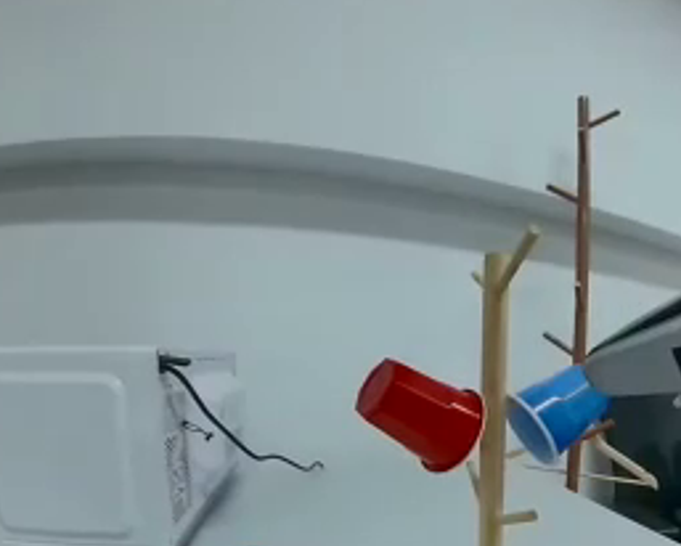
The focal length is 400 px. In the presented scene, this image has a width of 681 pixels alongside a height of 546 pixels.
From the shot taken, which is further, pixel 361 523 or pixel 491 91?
pixel 491 91

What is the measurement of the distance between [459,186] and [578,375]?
90.0 centimetres

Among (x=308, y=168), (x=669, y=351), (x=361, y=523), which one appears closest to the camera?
(x=669, y=351)

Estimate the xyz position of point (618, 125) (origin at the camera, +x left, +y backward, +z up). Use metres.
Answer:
(-0.861, -1.128, 0.554)

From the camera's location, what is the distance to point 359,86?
1071mm

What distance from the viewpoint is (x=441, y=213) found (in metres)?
1.163

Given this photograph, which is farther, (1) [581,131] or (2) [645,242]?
(2) [645,242]

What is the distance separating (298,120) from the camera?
1040 mm

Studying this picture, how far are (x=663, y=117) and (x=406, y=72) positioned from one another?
96.5 cm

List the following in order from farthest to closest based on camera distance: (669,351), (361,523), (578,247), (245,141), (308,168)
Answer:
1. (308,168)
2. (245,141)
3. (578,247)
4. (361,523)
5. (669,351)

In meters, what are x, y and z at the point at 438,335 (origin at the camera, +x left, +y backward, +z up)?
(-0.263, -1.084, -0.167)

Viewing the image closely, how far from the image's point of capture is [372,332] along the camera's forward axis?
1076 millimetres

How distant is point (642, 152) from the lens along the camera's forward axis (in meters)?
1.118

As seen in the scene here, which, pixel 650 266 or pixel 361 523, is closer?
pixel 361 523

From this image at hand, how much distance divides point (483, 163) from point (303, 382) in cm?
74.4

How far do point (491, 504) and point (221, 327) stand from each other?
0.898 meters

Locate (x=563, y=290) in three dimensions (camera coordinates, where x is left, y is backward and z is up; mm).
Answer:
(-687, -1138, -29)

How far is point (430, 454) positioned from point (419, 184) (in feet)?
3.120

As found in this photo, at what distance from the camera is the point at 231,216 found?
112.5 centimetres

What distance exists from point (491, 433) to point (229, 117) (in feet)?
3.224

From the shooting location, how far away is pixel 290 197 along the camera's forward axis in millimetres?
1144

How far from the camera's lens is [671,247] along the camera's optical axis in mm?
1157

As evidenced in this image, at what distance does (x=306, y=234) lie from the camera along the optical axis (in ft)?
3.690
